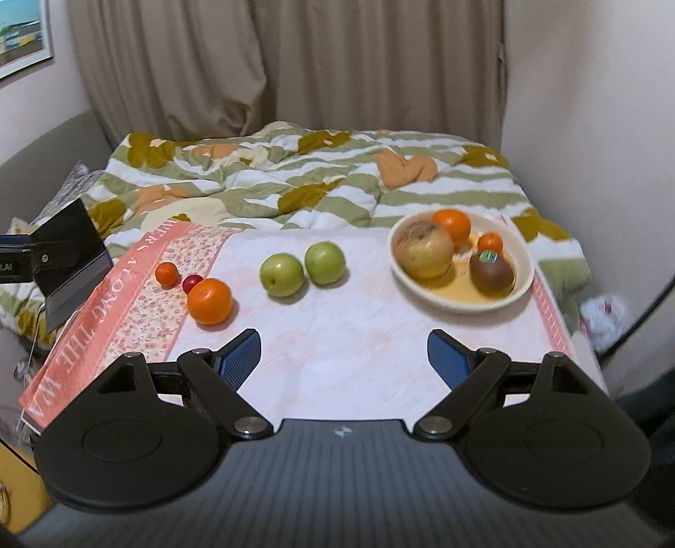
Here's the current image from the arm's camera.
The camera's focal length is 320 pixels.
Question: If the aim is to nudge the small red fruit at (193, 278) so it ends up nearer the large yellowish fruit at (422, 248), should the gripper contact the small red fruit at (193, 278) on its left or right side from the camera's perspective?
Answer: left

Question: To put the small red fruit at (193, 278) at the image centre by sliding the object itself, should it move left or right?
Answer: right

